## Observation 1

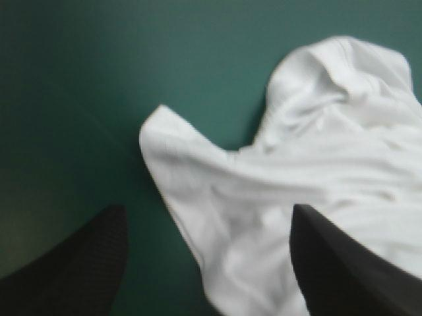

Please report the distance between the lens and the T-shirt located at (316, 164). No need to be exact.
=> about 23 cm
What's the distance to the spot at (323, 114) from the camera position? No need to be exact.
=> about 23 cm
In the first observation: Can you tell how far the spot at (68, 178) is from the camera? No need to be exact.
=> about 21 cm
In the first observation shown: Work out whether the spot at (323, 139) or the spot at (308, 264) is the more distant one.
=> the spot at (323, 139)
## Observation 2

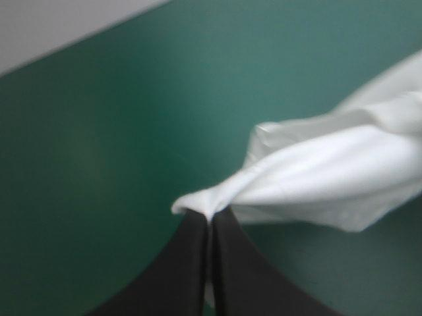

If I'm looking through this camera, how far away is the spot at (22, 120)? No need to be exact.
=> about 51 cm
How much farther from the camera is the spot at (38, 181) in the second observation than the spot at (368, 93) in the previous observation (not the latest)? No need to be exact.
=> 25 cm
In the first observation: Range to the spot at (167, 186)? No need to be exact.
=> about 21 cm
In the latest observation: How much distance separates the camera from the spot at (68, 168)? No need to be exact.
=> about 48 cm
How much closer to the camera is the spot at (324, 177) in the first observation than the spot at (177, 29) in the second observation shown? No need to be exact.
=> 27 cm
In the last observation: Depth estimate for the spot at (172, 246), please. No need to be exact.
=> about 9 cm
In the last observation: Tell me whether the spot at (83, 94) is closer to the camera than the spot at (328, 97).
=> no
